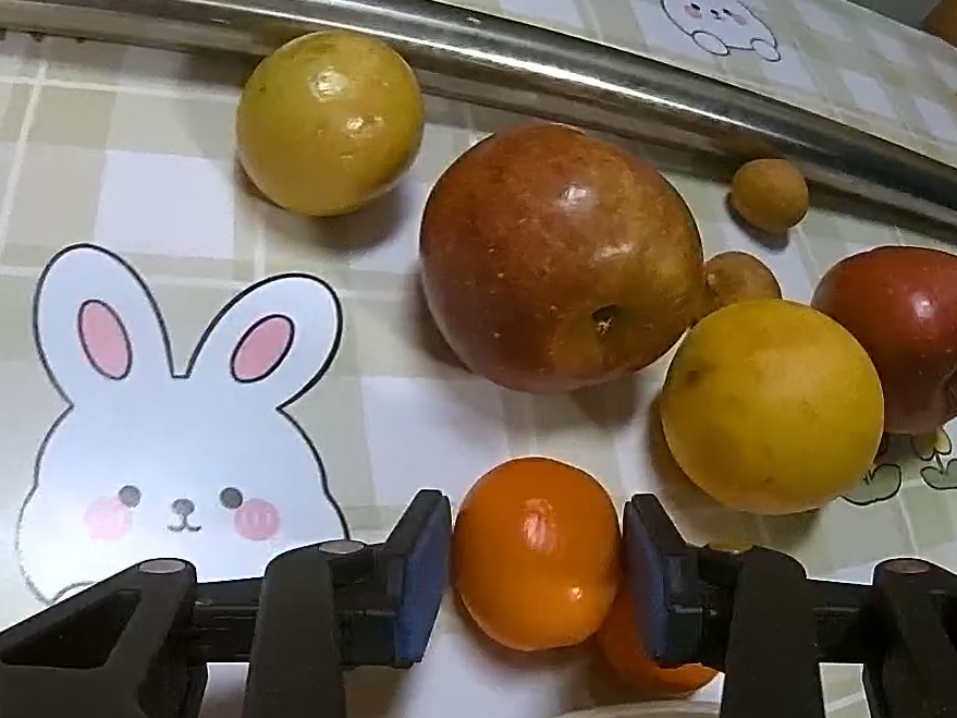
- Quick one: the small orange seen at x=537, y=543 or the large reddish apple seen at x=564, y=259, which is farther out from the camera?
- That would be the large reddish apple.
